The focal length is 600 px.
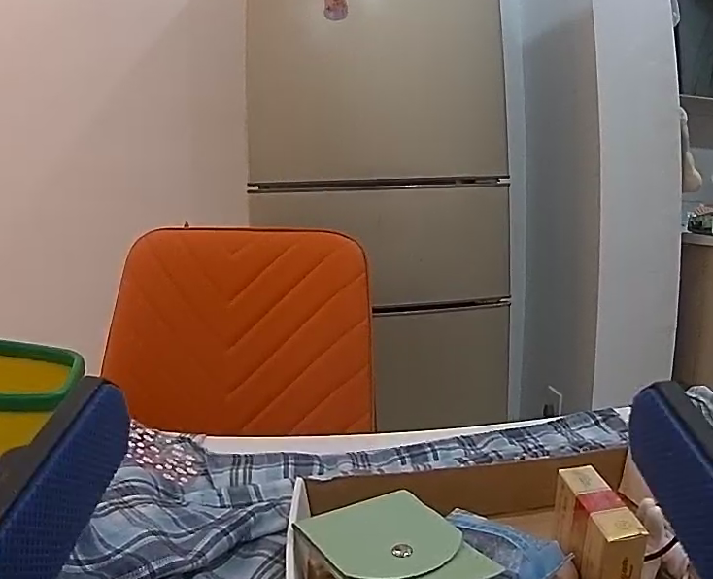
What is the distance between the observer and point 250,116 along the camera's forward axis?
1087 millimetres

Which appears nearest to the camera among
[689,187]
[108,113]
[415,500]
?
[415,500]

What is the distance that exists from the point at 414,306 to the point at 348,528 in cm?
89.6

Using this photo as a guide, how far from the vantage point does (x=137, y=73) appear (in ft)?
4.99

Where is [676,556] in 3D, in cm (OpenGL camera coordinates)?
(17.6, -15.6, -27.8)

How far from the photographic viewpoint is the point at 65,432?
95 millimetres

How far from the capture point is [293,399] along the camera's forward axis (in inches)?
27.86

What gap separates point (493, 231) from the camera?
1.18 m

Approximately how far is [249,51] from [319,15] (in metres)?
0.15

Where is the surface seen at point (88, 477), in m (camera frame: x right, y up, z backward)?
(-0.049, -0.036, -0.099)

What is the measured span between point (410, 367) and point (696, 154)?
4.182 ft

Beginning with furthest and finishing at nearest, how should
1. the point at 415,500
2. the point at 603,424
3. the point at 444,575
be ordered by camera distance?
the point at 603,424, the point at 415,500, the point at 444,575

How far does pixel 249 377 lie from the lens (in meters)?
0.73

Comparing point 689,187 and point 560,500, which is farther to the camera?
point 689,187

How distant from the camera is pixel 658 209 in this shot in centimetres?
128.0

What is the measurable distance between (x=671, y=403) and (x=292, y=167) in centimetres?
105.8

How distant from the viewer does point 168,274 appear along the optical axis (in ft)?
2.49

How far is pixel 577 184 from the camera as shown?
4.497 feet

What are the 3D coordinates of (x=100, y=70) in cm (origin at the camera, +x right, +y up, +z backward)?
(-73.8, 60.3, -150.8)

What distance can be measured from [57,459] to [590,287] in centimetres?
139.0

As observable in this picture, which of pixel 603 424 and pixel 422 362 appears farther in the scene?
pixel 422 362

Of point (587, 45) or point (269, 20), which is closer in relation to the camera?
point (269, 20)

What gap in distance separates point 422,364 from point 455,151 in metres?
0.43
